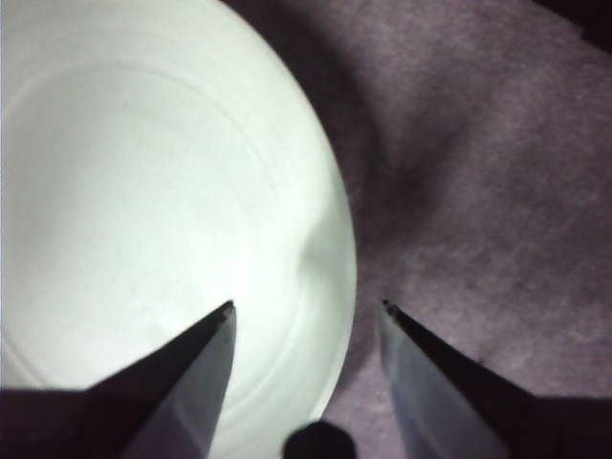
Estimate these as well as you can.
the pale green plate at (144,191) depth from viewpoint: 17.0 centimetres
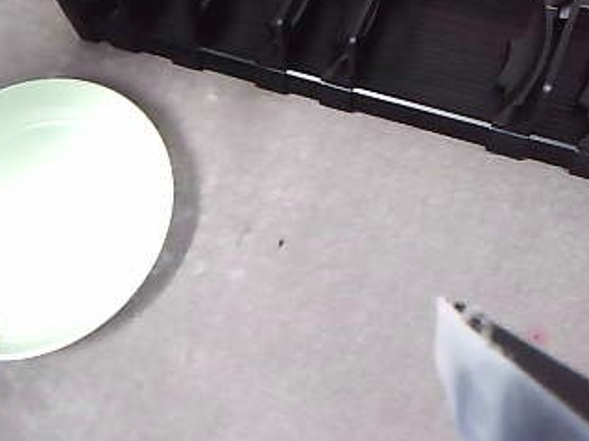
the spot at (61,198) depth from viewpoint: 56.3 centimetres
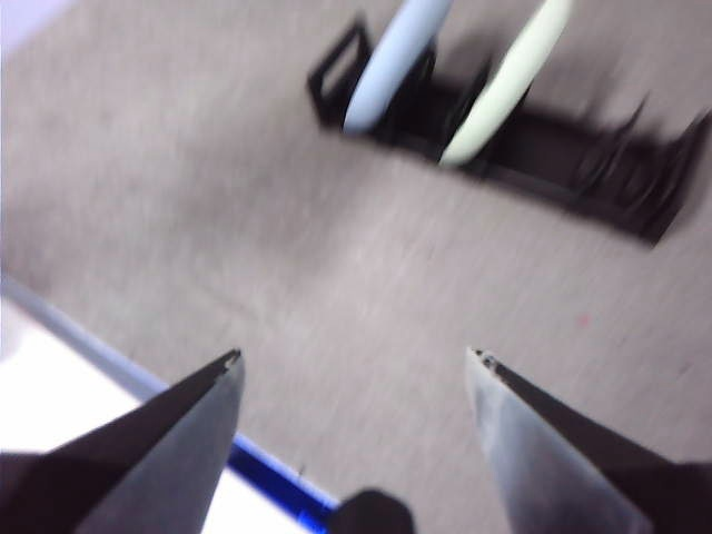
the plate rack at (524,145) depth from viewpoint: 56.1 centimetres
